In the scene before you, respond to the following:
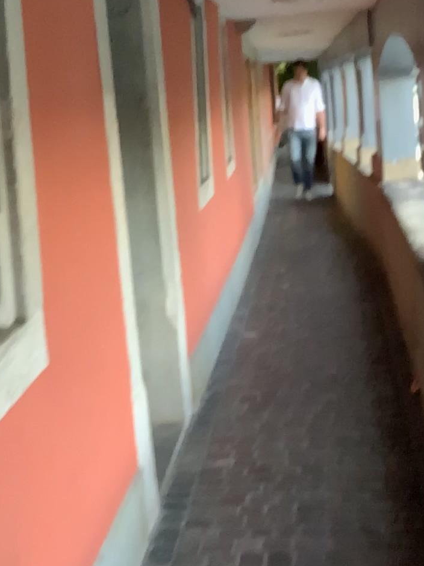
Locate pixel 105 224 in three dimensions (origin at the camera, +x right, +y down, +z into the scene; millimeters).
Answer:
(-291, -159, 2672)

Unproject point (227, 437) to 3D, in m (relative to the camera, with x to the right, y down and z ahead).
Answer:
(0.07, 0.66, 4.13)

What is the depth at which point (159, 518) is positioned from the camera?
3301 millimetres

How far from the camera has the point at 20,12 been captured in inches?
89.1

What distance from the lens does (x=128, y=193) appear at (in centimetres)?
389

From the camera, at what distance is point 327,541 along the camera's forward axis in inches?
121

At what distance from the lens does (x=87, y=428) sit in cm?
256

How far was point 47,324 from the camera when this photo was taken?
7.68ft

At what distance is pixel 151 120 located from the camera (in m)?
4.01

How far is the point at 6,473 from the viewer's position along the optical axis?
6.34 feet

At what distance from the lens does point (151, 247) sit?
4023 mm
